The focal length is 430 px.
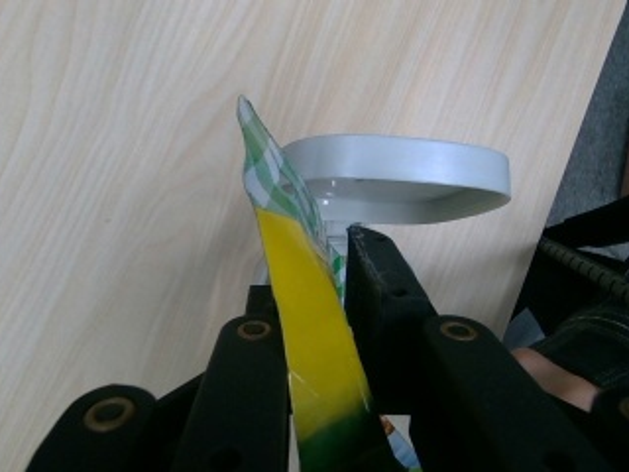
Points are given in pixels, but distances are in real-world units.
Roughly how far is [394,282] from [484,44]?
0.29 metres

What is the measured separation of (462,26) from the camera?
12.19 inches

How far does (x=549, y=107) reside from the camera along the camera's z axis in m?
0.32

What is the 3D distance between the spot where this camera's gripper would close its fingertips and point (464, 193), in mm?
69

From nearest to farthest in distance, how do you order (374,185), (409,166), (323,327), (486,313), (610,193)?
(323,327), (409,166), (374,185), (486,313), (610,193)

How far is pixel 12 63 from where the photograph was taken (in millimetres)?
255

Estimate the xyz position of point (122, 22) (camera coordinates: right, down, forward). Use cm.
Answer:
(-12.3, -13.7, 26.7)

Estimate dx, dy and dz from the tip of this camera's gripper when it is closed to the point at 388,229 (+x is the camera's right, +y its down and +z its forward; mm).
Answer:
(47, -12, 183)

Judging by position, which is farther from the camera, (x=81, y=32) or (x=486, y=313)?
(x=486, y=313)

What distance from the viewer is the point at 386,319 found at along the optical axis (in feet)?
0.26

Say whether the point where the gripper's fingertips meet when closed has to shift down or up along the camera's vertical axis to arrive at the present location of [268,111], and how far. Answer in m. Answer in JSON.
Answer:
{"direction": "up", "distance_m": 0.091}

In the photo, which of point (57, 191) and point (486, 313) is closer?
point (57, 191)

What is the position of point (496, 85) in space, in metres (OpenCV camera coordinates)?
(0.131, -0.109, 0.314)

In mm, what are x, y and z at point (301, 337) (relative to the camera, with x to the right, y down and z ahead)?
(-2, 17, 73)

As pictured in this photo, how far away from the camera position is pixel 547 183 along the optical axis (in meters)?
0.32

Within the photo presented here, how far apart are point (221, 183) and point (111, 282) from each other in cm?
9.4

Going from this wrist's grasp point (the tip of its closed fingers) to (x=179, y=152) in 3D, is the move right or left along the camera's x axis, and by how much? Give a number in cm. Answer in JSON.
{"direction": "left", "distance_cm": 9.1}

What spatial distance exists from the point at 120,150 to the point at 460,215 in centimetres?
21.1

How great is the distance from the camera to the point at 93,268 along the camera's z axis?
262 millimetres

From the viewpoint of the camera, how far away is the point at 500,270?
0.31m

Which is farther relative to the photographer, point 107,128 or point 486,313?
point 486,313

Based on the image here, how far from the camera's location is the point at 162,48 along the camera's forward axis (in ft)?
0.89

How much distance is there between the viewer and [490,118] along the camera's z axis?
0.31 m

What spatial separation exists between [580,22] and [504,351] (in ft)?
1.17

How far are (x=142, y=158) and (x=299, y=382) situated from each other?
239 millimetres

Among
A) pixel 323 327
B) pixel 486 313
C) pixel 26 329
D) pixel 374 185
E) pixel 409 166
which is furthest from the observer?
pixel 486 313
